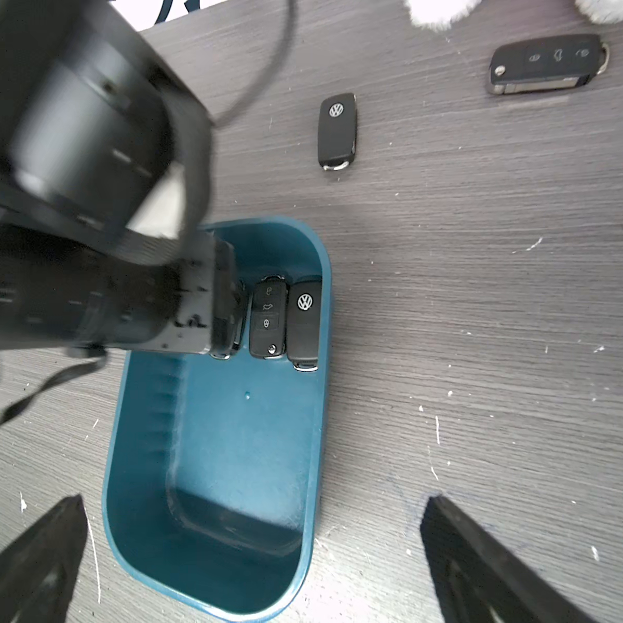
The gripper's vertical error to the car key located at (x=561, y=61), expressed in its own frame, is 0.127 m up.
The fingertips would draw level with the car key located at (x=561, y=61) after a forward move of 0.237 m.
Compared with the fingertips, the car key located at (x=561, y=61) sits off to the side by 0.210 m right.
